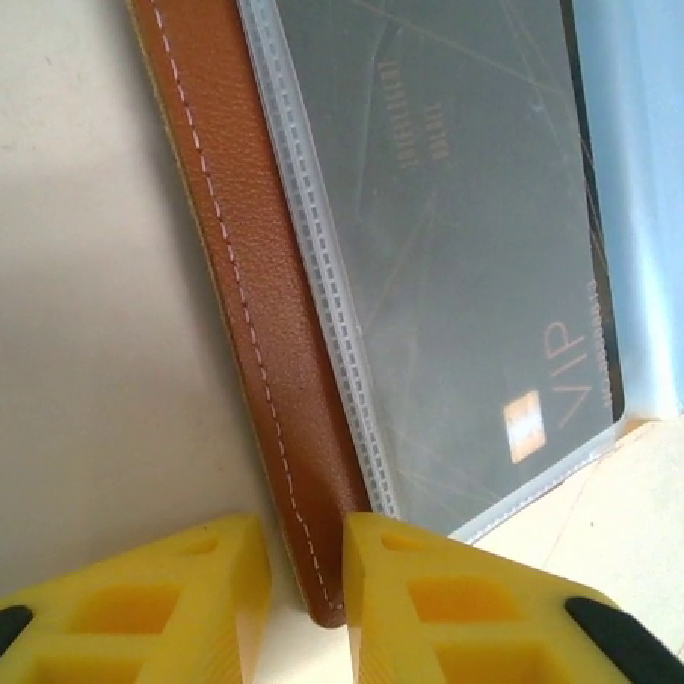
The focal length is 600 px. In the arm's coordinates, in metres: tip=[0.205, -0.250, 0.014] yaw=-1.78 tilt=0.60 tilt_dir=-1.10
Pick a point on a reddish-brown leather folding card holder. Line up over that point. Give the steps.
Reddish-brown leather folding card holder: pixel (240, 260)
Spot straight below the gripper: (296, 541)
Offset right in the image ≈ -0.012 m
Offset up in the image ≈ 0.045 m
Image right, in the arm's axes = (cos(yaw), sin(yaw)) = (cos(-1.78), sin(-1.78)) = (-0.208, -0.978)
Image up, in the arm's axes = (-sin(yaw), cos(yaw)) = (0.978, -0.208)
Move = offset right × image right + offset up × image up = -0.012 × (-0.208, -0.978) + 0.045 × (0.978, -0.208) = (0.047, 0.002) m
New position = tip + move = (0.205, -0.250) + (0.047, 0.002) = (0.252, -0.248) m
Length of the move = √(0.047² + 0.002²) = 0.047 m
Lined up before the move (within 0.02 m)? 0.047 ≥ 0.02, so no
